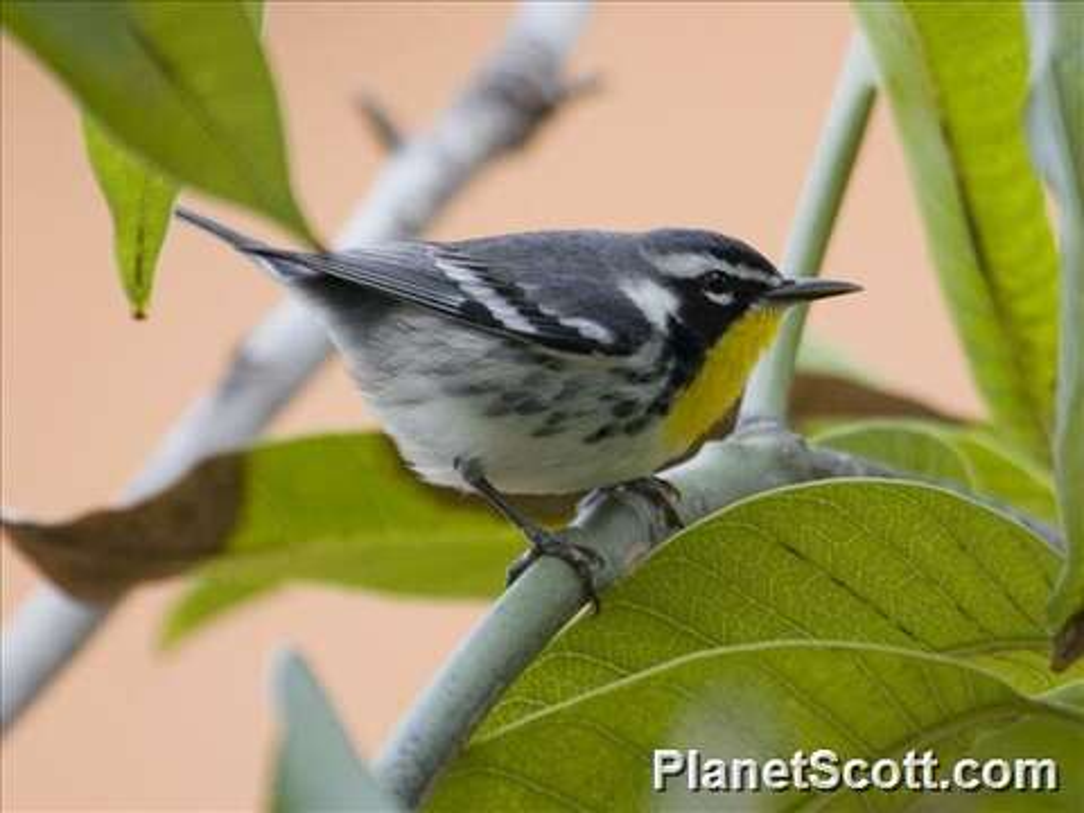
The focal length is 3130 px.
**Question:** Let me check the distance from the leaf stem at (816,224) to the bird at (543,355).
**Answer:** The Euclidean distance from the leaf stem at (816,224) to the bird at (543,355) measures 104 millimeters.

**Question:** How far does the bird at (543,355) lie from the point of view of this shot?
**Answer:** Looking through the camera, the bird at (543,355) is about 581 millimeters away.

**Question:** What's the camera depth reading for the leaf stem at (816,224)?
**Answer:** The leaf stem at (816,224) appears at a camera distance of 488 millimeters.

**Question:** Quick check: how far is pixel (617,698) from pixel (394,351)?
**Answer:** Between pixel (617,698) and pixel (394,351), the distance is 196 millimeters.

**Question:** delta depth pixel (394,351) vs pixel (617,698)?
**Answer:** Behind pixel (617,698), at a greater camera distance, sits pixel (394,351), by 186 millimeters.

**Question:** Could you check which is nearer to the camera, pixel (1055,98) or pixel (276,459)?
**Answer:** From the camera's viewpoint, the closer of pixel (1055,98) and pixel (276,459) is pixel (1055,98).

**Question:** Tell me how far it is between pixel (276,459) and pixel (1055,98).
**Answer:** Straight-line distance, pixel (276,459) to pixel (1055,98): 179 millimeters.

